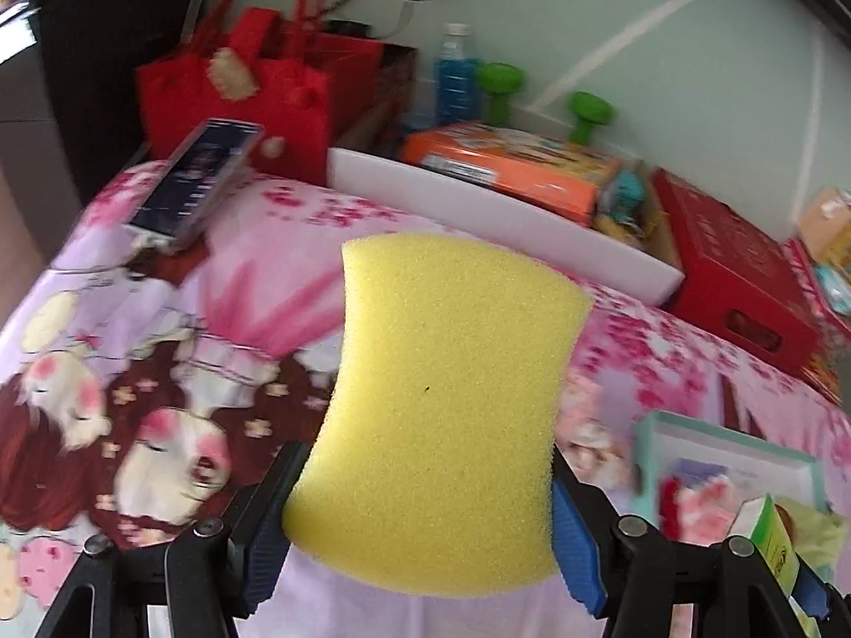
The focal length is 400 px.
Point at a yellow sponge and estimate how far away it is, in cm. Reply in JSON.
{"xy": [423, 486], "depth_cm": 9.6}
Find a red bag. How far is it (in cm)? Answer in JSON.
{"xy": [317, 80], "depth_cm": 33.4}
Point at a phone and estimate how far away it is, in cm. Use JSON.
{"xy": [208, 166], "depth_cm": 33.5}
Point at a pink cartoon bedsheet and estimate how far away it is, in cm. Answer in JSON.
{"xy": [146, 385], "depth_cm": 24.2}
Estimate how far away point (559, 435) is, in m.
0.254
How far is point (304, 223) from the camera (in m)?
0.363
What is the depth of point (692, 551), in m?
0.067
